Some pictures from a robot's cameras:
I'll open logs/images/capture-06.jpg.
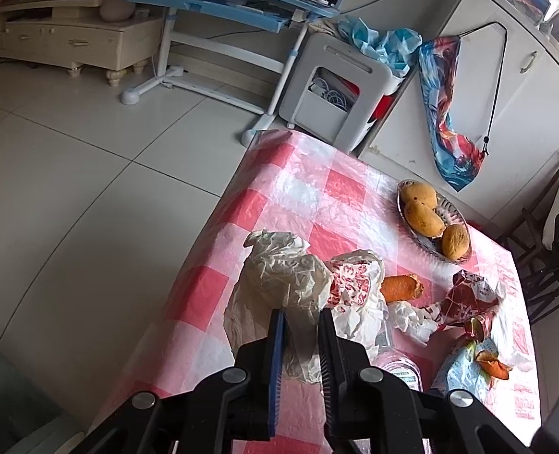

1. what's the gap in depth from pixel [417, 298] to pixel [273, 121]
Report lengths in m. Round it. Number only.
1.07
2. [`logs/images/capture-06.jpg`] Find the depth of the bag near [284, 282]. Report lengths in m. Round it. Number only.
0.12
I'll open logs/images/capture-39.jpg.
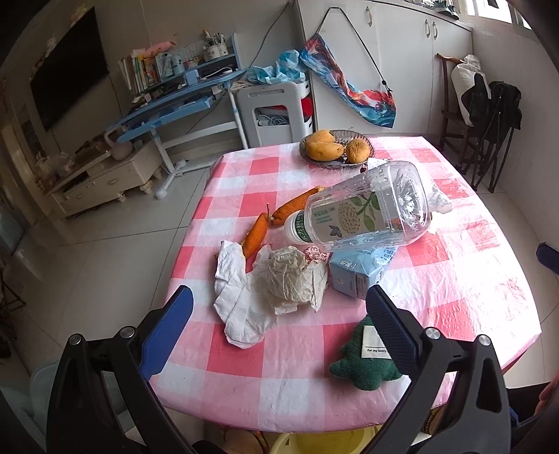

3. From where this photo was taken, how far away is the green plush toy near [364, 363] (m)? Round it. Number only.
0.16
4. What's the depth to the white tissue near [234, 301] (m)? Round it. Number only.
0.24
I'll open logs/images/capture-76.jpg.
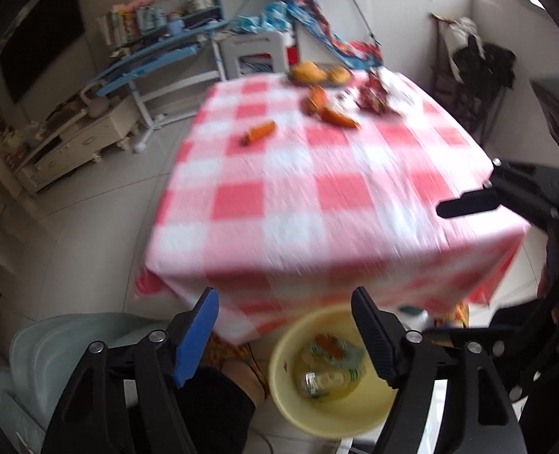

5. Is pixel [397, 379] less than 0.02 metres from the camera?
no
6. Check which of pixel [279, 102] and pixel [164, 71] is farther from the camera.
pixel [164, 71]
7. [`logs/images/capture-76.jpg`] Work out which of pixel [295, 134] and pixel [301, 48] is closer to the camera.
pixel [295, 134]
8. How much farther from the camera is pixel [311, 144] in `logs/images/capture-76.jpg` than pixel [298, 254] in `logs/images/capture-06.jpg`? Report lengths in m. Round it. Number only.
0.19
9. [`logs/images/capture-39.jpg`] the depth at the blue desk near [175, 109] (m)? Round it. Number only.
1.00
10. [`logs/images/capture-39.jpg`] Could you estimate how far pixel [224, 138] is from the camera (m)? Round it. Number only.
1.61
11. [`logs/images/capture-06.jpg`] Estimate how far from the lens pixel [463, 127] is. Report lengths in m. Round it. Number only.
1.16
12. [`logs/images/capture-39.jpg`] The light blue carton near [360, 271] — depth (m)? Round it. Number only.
0.20
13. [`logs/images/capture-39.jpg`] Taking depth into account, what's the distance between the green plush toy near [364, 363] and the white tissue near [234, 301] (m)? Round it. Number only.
0.16
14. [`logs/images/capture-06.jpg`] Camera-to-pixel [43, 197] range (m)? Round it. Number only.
0.77
